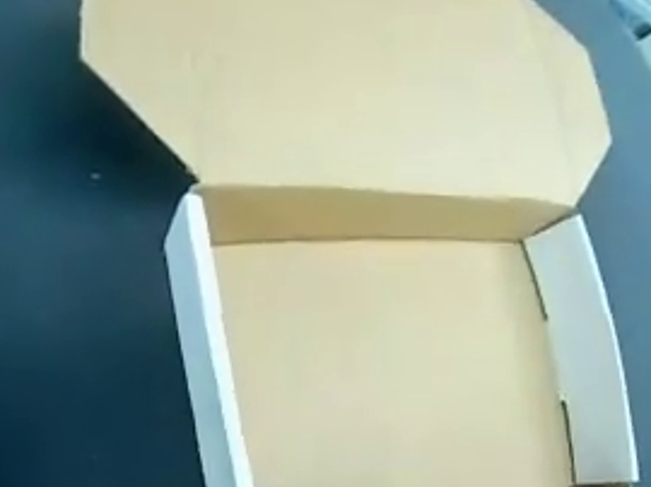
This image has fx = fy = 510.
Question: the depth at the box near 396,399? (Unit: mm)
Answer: Close to 199 mm.

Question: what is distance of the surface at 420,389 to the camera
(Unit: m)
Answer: I'd estimate 0.206 m.

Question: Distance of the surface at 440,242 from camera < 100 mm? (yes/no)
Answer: no

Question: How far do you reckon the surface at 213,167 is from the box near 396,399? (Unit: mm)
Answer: Approximately 117 mm.

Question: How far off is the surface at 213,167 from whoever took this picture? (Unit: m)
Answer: The depth is 0.154 m.

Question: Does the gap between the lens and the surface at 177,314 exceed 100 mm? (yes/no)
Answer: yes

